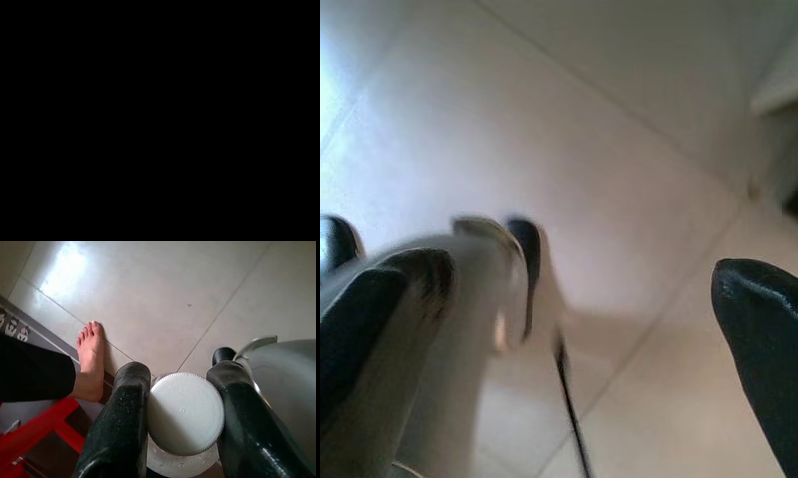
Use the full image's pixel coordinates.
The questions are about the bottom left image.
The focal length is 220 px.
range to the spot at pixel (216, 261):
563 mm.
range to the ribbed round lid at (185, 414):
72 mm.
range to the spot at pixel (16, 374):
368 mm.
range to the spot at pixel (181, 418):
72 mm.
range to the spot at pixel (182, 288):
595 mm.
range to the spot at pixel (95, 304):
665 mm.
